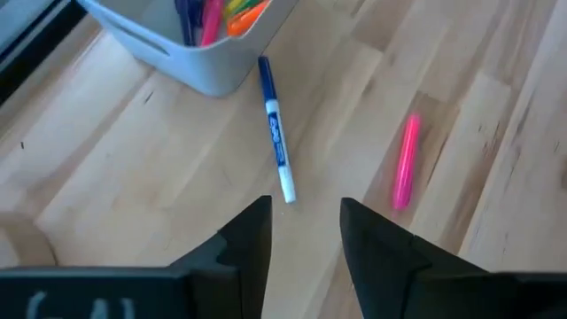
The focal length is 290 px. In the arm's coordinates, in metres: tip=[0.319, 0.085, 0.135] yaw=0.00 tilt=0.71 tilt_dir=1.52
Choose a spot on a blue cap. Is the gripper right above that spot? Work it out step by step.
Blue cap: at (267, 80)
Spot straight below the gripper: (292, 242)
Offset right in the picture ≈ -0.022 m
Offset up in the picture ≈ 0.139 m
Picture right, in the arm's axes = (cos(yaw), sin(yaw)) = (cos(0.00), sin(0.00)) = (1.000, 0.000)
Picture up, in the arm's axes = (-sin(yaw), cos(yaw)) = (0.000, 1.000)
Move = offset right * picture right + offset up * picture up = -0.022 * (1.000, 0.000) + 0.139 * (0.000, 1.000) = (-0.022, 0.139) m
Goal = tip + move = (0.319, 0.085) + (-0.022, 0.139) = (0.297, 0.224) m
Length of the move = sqrt((-0.022)^2 + 0.139^2) = 0.141 m
Lined up (within 0.02 m)? 0.141 >= 0.02, so no
